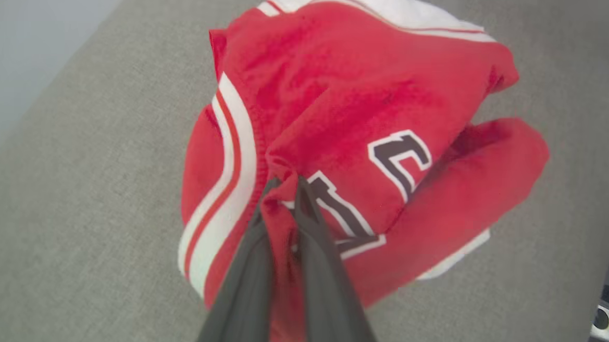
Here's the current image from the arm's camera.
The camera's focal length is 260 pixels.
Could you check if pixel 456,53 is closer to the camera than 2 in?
no
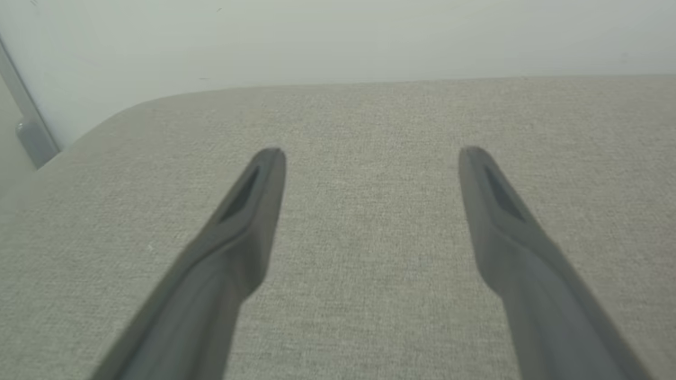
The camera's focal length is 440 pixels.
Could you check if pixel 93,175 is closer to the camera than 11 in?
no
